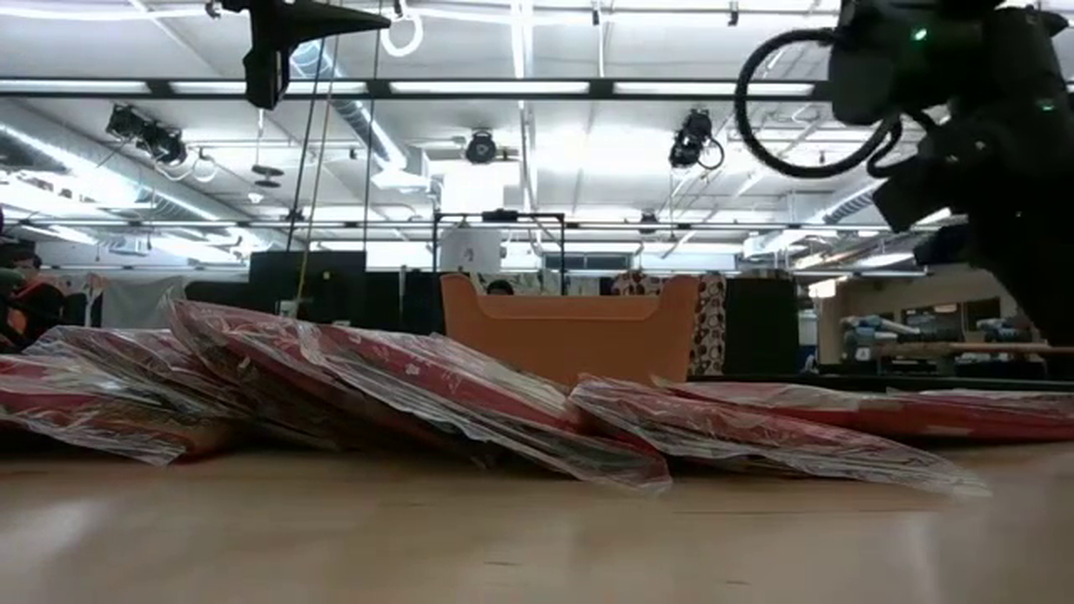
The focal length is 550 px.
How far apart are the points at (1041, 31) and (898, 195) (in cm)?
12.8
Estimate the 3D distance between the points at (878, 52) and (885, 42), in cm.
0.6
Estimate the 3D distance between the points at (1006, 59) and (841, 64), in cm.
9.1
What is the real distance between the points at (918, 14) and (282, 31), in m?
0.406
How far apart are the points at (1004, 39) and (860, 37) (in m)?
0.085
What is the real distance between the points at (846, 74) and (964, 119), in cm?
8.1
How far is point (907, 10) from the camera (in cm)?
34.1
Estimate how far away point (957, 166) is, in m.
0.306
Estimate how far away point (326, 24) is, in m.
0.385
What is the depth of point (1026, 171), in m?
0.312
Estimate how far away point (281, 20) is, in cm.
37.2
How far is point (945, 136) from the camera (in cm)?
31.1
